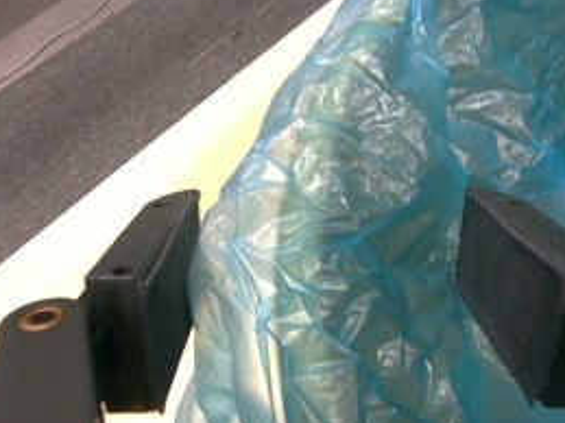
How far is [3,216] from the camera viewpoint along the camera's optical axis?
1109mm

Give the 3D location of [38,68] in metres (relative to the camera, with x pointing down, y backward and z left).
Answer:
(-0.403, -1.323, 0.687)

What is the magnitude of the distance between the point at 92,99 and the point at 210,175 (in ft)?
3.450

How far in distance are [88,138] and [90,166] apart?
88 mm

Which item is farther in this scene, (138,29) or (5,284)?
(138,29)

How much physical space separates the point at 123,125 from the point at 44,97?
0.269 meters

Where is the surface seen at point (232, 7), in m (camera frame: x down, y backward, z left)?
(-0.586, -1.332, 0.143)

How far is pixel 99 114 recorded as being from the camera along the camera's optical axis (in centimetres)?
121.5

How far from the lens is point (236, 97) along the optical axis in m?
0.359

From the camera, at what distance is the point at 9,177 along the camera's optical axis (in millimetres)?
1159

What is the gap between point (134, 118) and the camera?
1.192 metres

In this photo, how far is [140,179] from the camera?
0.337 metres

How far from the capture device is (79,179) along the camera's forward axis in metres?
1.129

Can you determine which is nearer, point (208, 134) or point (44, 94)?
point (208, 134)

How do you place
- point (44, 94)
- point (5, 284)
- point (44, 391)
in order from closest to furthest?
point (44, 391), point (5, 284), point (44, 94)

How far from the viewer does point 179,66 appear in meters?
1.252

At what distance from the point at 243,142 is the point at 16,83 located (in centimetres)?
123.9

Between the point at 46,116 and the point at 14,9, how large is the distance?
1.658ft

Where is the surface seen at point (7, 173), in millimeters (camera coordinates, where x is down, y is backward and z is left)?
(-95, -1165, 672)

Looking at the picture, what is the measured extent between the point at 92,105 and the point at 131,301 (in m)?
1.288

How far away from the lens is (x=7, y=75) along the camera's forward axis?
1.331 meters

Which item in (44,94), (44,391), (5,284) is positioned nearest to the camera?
(44,391)
